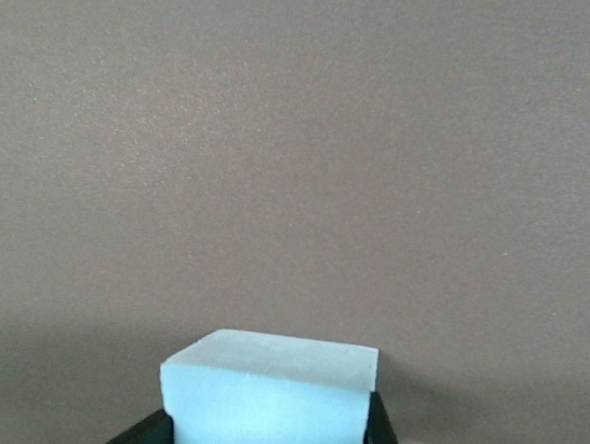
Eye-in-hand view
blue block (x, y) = (x=266, y=413)
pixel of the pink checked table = not in this picture
